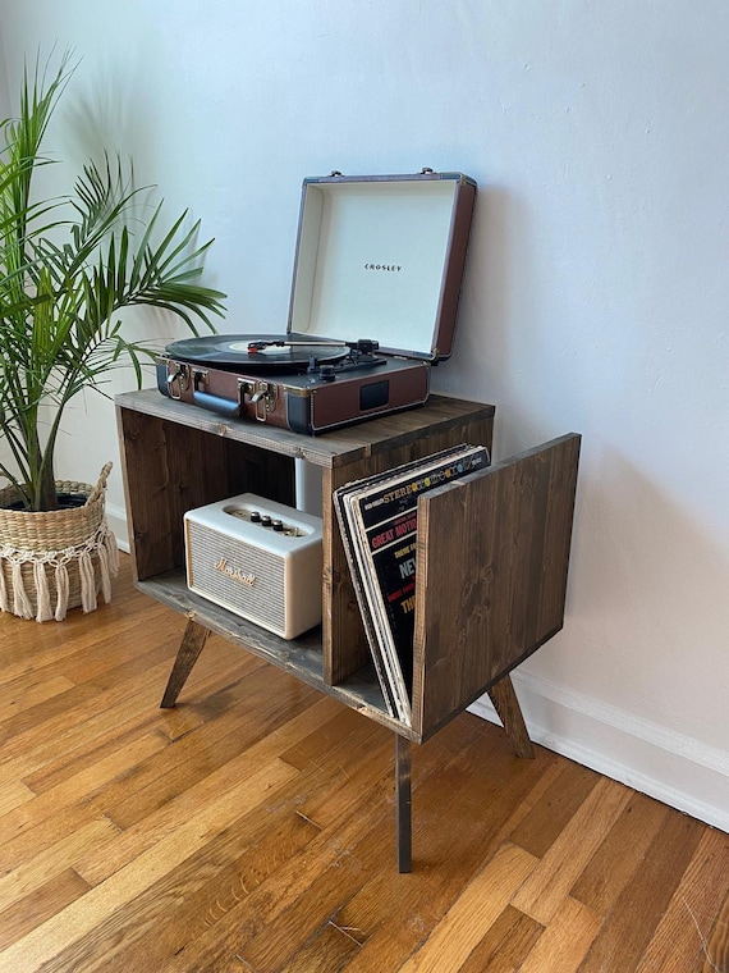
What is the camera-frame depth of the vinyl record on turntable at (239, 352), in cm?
135.8
